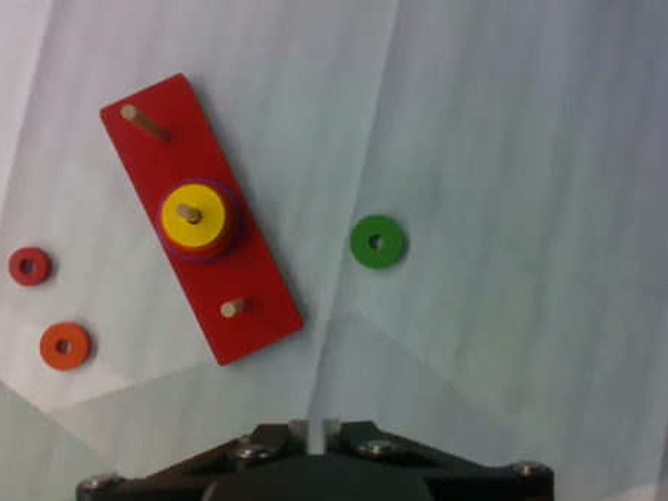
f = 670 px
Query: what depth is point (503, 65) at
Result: 43.1 centimetres.
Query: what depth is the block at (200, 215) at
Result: 38.2 centimetres.
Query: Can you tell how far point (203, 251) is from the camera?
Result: 39.3 centimetres.
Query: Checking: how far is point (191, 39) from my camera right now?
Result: 42.8 centimetres.
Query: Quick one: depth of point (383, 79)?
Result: 42.9 centimetres.
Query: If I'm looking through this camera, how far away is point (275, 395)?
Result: 42.2 centimetres.
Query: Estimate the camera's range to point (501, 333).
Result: 42.5 centimetres.
